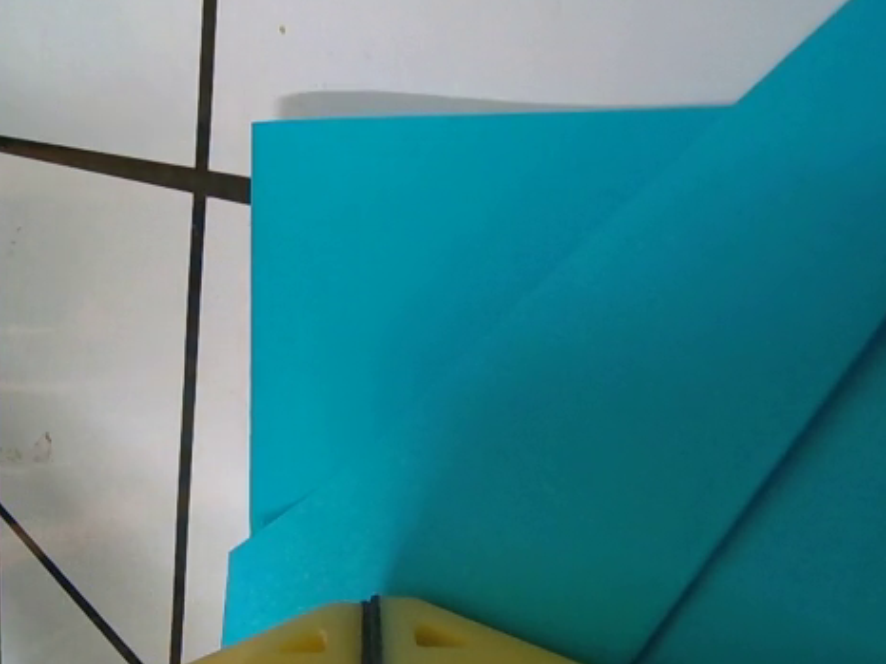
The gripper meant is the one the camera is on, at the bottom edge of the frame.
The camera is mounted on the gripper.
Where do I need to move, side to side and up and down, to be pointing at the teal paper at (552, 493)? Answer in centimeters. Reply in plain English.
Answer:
The in-plane displacement between the gripper axis and the teal paper at (552, 493) amounts to 1.7 centimetres to the right and 2.7 centimetres up.
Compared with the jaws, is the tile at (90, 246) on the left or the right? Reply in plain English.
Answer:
Compared with the jaws, the tile at (90, 246) is off to the left.
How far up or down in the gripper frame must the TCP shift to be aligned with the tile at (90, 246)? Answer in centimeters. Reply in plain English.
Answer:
Relative to where the jaws point in the wrist view, the tile at (90, 246) is 2.6 centimetres up.
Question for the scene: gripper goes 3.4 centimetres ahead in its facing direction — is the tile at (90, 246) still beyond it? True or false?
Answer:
True
